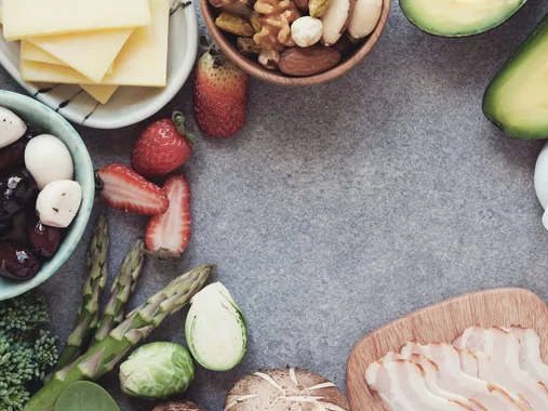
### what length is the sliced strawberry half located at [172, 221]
35 mm

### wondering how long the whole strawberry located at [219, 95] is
37 mm

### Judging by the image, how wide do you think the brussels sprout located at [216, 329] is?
25 mm

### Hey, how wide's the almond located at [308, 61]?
11 mm

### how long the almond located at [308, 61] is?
24 mm

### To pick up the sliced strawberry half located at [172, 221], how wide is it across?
17 mm

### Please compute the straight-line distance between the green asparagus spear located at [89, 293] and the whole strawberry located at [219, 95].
101 mm

